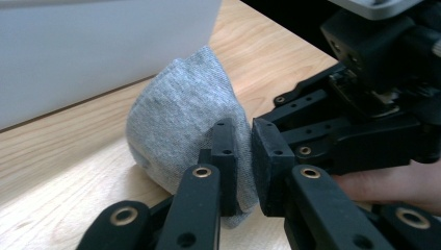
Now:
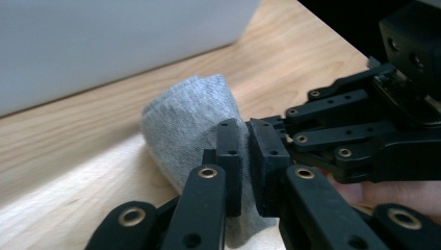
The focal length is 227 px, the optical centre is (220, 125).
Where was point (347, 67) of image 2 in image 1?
[316, 70]
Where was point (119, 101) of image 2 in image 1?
[79, 122]
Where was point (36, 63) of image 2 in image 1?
out of view
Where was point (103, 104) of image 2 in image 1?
[62, 126]
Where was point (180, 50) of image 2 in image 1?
[140, 69]
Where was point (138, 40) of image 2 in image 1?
[91, 62]
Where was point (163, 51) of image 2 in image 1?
[122, 71]
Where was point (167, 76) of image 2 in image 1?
[130, 95]
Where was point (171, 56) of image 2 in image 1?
[131, 76]
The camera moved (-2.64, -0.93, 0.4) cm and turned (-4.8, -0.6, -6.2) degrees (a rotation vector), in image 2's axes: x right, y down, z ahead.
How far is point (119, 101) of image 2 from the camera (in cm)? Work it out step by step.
In image 1: (79, 122)
Lens distortion: small
With the camera's turn undone = (79, 122) rotated by (4.8, 0.6, 6.2) degrees = (83, 88)
Shift in x = 83 - 119 = -36 px
Pixels from centre = 83 - 220 = -137 px
Depth = (focal length * move right - pixels from centre * move ahead) / shift = (227 * (-2.64) - (-137) * 0.4) / (-36) = (-599.28 - (-54.8)) / (-36) = -544.48 / (-36) = 15.1 cm
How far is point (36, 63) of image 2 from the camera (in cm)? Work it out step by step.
In image 1: out of view, so can't triangulate
Estimated depth: about 10.4 cm
